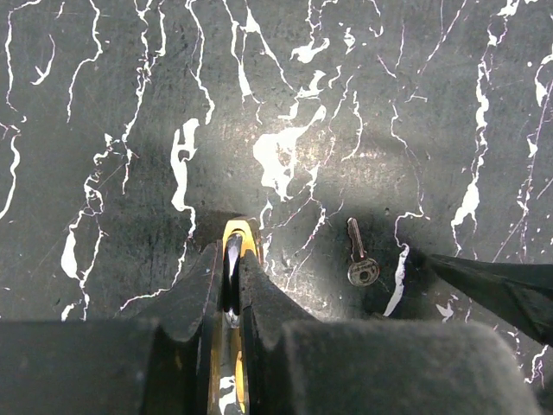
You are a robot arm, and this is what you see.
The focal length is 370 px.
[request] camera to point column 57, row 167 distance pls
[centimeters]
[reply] 19.4 cm
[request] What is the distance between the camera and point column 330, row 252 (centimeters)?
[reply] 23.2 cm
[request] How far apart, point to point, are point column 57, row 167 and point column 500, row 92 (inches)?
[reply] 10.4 in
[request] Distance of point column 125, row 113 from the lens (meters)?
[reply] 0.198 m
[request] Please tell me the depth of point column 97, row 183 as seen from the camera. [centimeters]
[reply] 19.9 cm
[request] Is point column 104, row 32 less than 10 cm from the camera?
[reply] no
